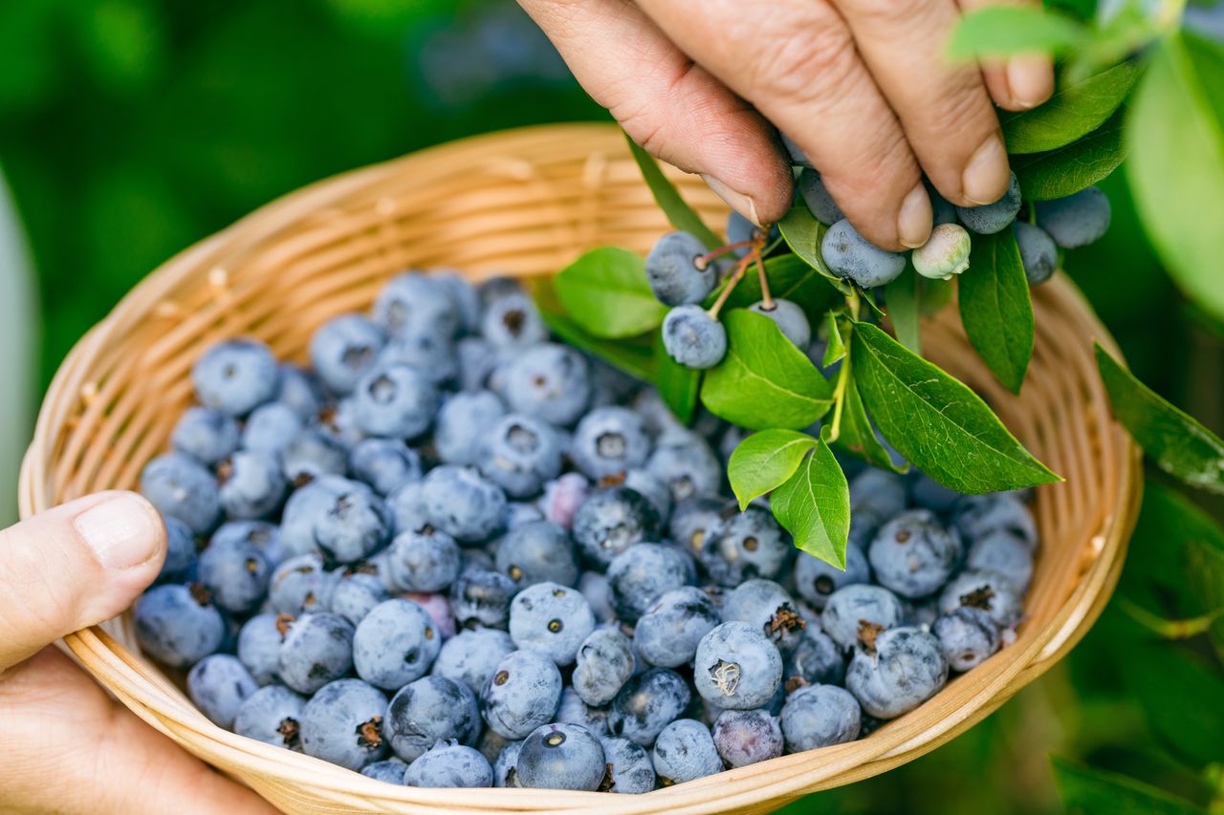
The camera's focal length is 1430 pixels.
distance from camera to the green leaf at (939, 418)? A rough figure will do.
0.23 m
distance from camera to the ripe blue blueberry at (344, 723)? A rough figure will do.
0.26 m
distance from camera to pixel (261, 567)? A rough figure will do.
0.30 m
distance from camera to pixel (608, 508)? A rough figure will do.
0.29 m
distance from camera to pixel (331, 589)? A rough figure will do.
0.29 m
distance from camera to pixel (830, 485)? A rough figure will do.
0.24 m
